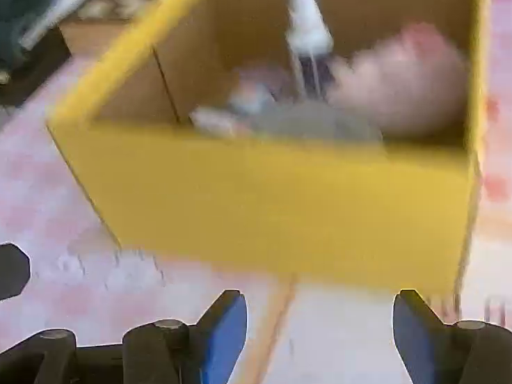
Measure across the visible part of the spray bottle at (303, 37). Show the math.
Real span: about 3.2 cm
Edges: (287, 37), (331, 37)
Span in the image = 331 - 287 = 44 px
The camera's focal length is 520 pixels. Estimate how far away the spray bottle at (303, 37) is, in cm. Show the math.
Distance = focal length * real span / span in the image = 520 * 3.2 / 44 = 37.8 cm
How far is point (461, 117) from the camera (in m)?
0.364
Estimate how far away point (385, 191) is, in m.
0.239
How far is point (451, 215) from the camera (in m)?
0.240
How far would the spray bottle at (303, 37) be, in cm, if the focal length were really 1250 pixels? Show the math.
Distance = focal length * real span / span in the image = 1250 * 3.2 / 44 = 90.9 cm
